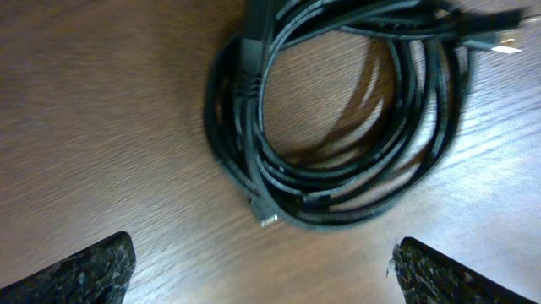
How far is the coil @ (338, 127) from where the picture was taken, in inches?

6.6 inches

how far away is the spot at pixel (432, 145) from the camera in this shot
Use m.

0.179 metres

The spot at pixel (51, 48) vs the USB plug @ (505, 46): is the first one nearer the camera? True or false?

true

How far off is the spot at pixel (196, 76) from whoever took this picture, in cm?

14.6 centimetres

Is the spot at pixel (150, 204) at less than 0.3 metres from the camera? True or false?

true

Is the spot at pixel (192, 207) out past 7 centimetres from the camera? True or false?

true

